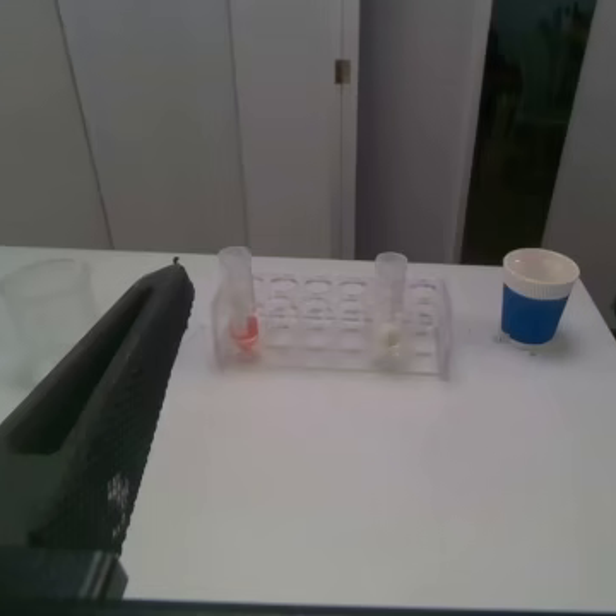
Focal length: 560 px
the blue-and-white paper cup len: 103mm
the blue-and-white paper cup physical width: 63mm
